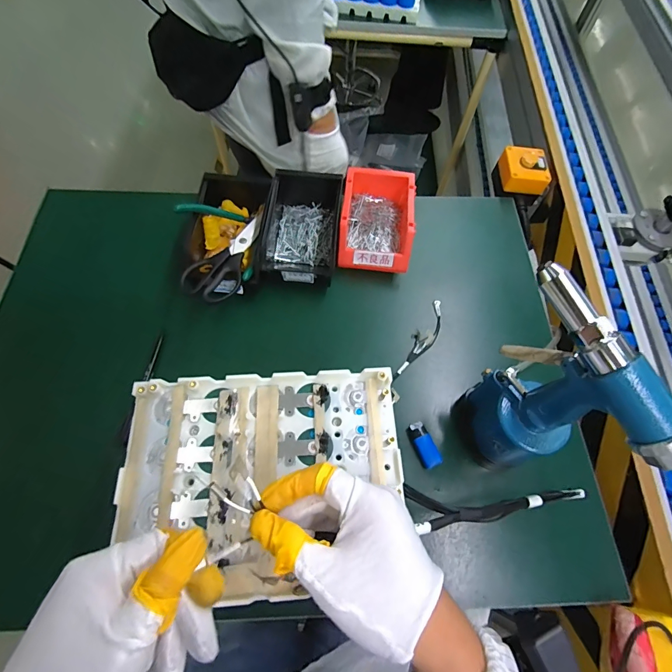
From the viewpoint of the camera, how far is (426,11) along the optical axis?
3.193 ft

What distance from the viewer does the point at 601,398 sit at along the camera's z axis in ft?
0.944

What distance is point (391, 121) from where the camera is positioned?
5.608 ft

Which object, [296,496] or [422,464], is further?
[422,464]

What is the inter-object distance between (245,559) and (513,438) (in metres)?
0.272

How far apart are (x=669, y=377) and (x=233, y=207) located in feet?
3.844

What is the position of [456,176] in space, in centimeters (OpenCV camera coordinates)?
(44.8, -59.2, 138.5)

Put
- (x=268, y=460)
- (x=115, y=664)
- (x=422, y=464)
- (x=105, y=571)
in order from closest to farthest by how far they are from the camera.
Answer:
(x=115, y=664) < (x=105, y=571) < (x=268, y=460) < (x=422, y=464)

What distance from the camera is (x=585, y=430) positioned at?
54.2 cm

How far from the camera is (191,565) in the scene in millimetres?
218

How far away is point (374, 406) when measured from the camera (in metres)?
0.355

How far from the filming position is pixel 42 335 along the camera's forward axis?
1.834 feet

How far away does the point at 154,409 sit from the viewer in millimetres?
352

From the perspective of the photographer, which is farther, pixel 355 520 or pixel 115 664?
pixel 355 520

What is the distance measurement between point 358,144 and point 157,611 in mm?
1604

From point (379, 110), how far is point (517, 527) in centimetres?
149.7

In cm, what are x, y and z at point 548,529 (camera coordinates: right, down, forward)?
(25.7, 23.3, 45.7)

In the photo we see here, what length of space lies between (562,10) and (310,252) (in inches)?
83.67

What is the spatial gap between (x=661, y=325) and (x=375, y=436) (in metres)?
1.158

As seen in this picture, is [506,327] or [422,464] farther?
[506,327]

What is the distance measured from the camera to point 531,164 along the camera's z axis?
66.9 cm

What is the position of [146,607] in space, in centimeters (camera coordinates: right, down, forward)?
(-9.6, 13.8, 20.0)

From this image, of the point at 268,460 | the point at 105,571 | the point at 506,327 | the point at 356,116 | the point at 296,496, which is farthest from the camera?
the point at 356,116
